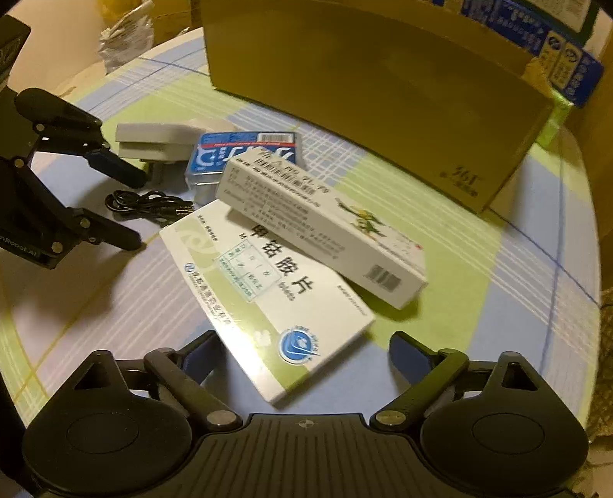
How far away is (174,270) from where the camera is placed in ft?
0.577

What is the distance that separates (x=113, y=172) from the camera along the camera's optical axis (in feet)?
0.609

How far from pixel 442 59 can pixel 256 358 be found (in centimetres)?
21.3

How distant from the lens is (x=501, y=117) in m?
0.149

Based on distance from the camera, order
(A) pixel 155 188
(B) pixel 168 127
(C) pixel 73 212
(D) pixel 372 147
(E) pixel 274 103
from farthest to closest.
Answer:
(E) pixel 274 103
(D) pixel 372 147
(A) pixel 155 188
(B) pixel 168 127
(C) pixel 73 212

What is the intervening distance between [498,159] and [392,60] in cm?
10.5

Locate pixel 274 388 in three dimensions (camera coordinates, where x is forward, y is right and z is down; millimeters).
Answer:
(122, -15, 64)

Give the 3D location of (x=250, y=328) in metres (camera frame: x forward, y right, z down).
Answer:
(0.136, -0.028, 0.039)

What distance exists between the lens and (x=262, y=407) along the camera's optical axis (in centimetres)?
13.8

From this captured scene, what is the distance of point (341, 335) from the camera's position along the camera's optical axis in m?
0.138

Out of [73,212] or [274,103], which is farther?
[274,103]

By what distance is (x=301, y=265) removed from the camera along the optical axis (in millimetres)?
156

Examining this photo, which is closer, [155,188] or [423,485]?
[423,485]

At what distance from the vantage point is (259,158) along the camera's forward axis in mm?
160

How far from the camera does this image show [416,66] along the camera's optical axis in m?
0.162

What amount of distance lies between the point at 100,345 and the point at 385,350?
0.181 metres

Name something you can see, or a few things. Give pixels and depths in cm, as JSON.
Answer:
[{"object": "flat green-and-white medicine box", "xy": [268, 303], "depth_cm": 14.4}, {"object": "long white carton", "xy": [326, 234], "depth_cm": 14.9}]

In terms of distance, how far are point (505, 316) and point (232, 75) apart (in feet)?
1.136
